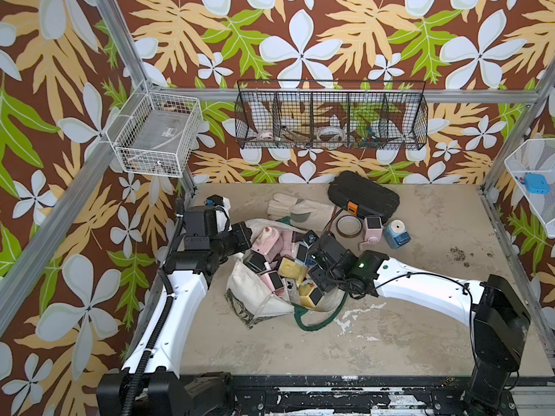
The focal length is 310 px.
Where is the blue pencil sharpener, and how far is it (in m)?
(397, 235), 1.007 m
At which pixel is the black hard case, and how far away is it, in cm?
(379, 203), 109.5 cm
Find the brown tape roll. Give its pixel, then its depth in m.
(348, 225), 1.092 m
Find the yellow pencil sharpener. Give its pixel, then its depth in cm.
(287, 267), 87.6 cm
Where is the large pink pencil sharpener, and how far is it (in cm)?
(267, 242), 84.5 cm
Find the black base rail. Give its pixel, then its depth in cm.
(358, 399), 77.5 cm
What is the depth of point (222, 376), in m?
0.662
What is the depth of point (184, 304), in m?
0.493
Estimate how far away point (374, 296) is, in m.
0.596
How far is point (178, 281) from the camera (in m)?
0.529
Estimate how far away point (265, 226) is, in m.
0.859
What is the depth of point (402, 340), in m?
0.867
